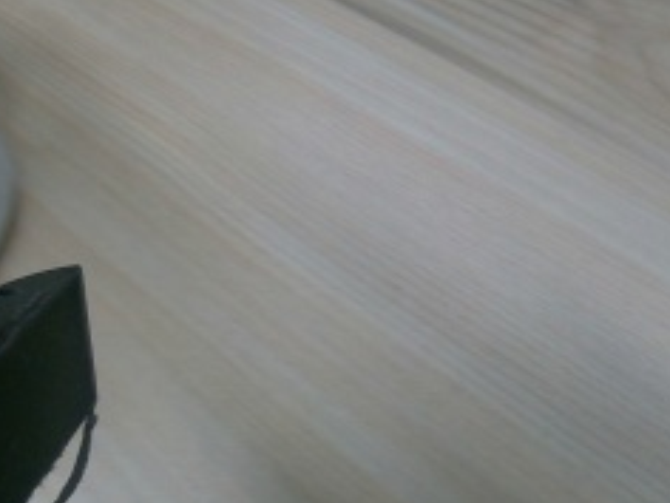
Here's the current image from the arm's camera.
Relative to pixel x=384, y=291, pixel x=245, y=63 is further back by 4.3 cm.
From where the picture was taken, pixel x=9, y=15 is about 23.1 cm away.
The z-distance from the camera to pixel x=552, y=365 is 15.2 cm.
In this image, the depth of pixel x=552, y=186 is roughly 17.5 cm.
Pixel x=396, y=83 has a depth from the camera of 19.8 cm.
